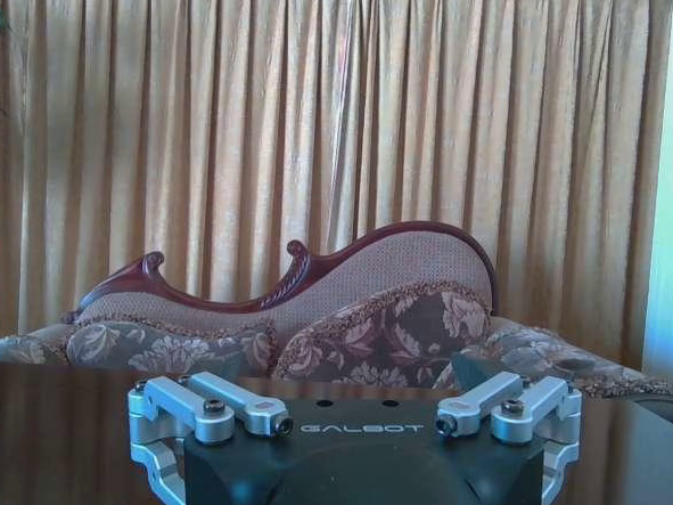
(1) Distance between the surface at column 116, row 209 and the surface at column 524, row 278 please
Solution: 2.15 meters
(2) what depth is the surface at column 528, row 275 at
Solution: 2.36 meters
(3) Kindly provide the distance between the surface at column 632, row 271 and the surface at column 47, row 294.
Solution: 3.03 meters
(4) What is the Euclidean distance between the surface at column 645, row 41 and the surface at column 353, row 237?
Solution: 1.80 meters
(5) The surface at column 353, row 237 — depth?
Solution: 2.29 meters
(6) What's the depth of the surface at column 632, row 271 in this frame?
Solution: 2.32 meters
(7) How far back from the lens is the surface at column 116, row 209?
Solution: 2.26 meters
